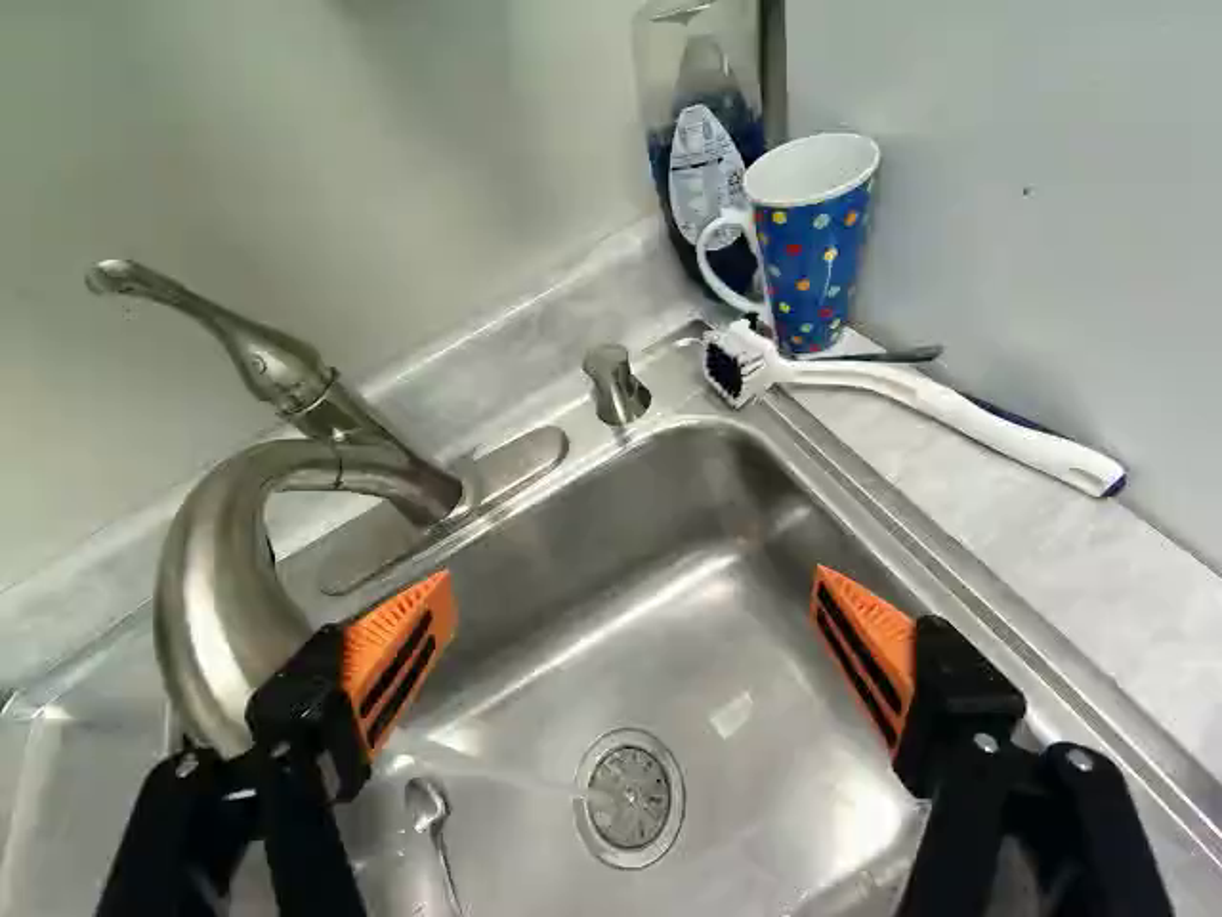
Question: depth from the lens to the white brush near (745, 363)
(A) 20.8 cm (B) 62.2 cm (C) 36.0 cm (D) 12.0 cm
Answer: (C)

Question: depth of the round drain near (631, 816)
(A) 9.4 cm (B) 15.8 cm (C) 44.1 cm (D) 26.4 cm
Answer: (C)

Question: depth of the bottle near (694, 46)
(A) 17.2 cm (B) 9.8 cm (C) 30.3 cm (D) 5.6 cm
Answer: (C)

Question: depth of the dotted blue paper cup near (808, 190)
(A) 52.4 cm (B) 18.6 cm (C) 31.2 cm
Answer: (C)

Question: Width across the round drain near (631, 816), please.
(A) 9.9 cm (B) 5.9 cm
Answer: (A)

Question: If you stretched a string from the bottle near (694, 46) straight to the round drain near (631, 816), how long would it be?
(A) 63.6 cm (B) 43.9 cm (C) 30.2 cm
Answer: (A)

